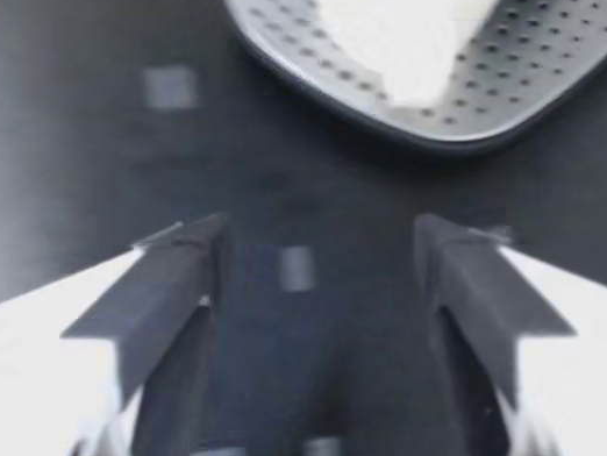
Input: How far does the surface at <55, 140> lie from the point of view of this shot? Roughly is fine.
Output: roughly 33 centimetres
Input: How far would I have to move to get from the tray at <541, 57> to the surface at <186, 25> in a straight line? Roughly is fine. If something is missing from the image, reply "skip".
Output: roughly 16 centimetres
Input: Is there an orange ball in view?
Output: no
